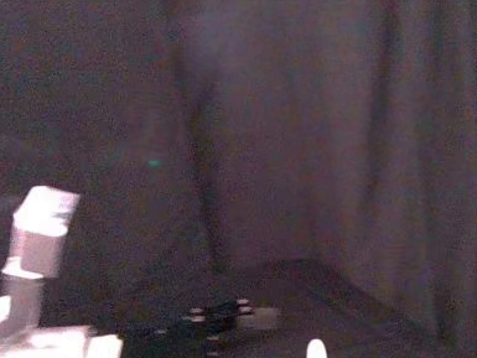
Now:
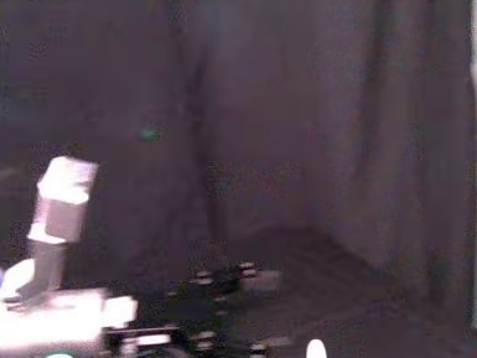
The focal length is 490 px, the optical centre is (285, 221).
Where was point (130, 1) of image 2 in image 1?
[133, 32]
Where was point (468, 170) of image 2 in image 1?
out of view
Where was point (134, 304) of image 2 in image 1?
[120, 343]
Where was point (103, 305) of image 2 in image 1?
[86, 344]
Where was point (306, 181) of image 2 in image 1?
[311, 212]
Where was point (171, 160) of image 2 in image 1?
[172, 190]
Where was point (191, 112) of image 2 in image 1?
[193, 141]
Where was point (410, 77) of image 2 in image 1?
[416, 107]
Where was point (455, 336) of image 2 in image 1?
out of view
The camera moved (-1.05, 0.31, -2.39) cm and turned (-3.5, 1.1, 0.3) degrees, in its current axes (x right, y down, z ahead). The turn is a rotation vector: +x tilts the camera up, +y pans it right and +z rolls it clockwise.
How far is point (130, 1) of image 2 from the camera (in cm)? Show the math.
Same point in image 1: (133, 32)
Lens distortion: small
Corrected for the turn = (133, 32) rotated by (3.5, -1.1, -0.3) degrees = (117, -4)
Disparity in x = 117 - 130 = -13 px
Pixels from centre = 117 - 285 = -168 px
Depth = (focal length * move right - pixels from centre * move ahead) / disparity = (490 * (-1.05) - (-168) * (-2.39)) / (-13) = (-514.5 - 401.52) / (-13) = -916.02 / (-13) = 70.5 cm
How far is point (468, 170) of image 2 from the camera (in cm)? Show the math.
Same point in image 1: out of view, so can't triangulate
Estimated depth: about 84.1 cm
